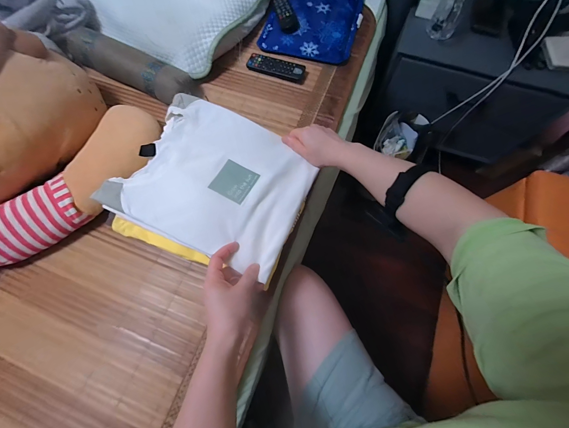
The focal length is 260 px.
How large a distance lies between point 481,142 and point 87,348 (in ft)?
4.546

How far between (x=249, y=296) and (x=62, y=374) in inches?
14.89

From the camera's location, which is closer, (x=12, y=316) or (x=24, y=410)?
(x=24, y=410)

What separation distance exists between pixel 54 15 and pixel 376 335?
1437 mm

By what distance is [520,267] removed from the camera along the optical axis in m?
0.236

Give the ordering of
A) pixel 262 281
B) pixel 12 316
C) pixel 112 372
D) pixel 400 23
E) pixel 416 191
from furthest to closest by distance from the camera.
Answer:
1. pixel 400 23
2. pixel 12 316
3. pixel 112 372
4. pixel 262 281
5. pixel 416 191

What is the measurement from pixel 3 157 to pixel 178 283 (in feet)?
1.240

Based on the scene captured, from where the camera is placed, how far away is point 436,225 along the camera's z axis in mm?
321

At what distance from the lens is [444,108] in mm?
866

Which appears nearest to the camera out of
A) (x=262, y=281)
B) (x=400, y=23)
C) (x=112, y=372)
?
(x=262, y=281)

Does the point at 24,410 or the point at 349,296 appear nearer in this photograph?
the point at 24,410

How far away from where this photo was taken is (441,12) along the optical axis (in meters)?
0.739

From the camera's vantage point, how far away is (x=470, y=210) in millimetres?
305

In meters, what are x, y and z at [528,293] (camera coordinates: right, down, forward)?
(0.208, 0.067, 0.220)

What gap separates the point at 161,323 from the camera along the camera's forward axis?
463mm

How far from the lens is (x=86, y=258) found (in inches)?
19.94

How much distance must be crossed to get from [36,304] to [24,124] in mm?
334

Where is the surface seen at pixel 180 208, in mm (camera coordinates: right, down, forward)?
(-168, -9, 413)

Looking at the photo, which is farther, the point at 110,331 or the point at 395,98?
the point at 395,98

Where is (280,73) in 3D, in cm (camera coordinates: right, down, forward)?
(-1.2, -36.0, 66.0)

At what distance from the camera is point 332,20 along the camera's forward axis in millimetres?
714

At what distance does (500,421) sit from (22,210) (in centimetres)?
71.9

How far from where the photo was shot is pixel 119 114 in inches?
21.40
